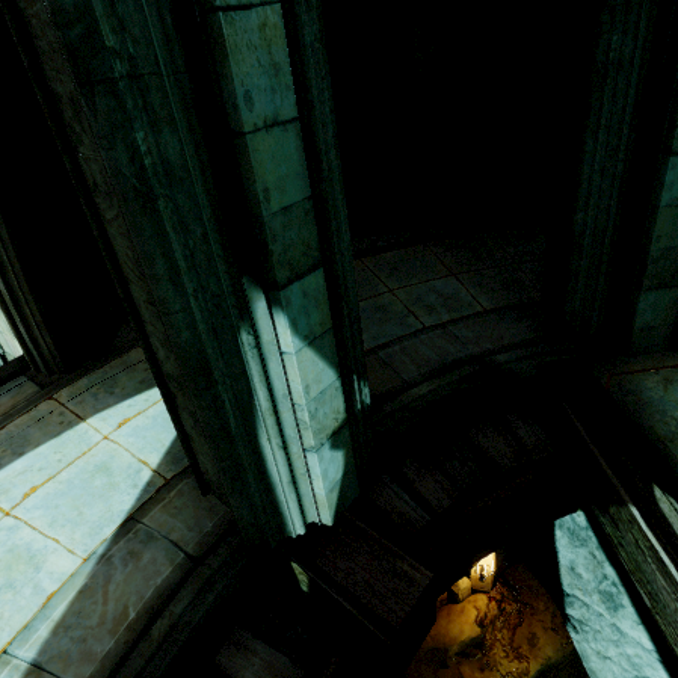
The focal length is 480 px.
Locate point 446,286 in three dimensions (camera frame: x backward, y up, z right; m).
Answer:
(-5.91, 0.70, 1.35)

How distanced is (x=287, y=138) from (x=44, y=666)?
3264 mm

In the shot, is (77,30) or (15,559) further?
(15,559)

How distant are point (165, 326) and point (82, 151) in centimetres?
94

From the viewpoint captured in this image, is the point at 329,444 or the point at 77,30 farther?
the point at 329,444

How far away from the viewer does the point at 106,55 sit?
1743mm

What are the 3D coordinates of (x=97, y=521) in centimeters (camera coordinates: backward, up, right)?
(-385, -131, -177)

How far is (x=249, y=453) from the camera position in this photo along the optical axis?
9.95 ft

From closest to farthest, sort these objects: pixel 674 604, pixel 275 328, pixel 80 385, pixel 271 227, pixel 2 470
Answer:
pixel 271 227 < pixel 275 328 < pixel 674 604 < pixel 2 470 < pixel 80 385

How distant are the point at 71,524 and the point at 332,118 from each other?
3458 mm

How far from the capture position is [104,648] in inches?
123

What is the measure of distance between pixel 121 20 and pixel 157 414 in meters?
3.64

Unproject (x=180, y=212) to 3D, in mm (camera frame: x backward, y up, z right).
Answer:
(-2134, 576, -697)

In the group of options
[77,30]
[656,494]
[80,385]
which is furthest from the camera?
[80,385]

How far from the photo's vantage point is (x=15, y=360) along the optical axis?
5669 millimetres

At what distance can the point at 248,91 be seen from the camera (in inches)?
76.9

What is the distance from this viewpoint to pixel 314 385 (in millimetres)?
2936

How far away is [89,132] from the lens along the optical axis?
2.17 m

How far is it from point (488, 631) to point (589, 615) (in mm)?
8123

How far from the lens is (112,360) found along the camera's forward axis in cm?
557

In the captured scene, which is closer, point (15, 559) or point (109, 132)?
point (109, 132)

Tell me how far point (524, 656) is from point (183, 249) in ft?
42.5

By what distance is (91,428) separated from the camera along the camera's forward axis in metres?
4.70
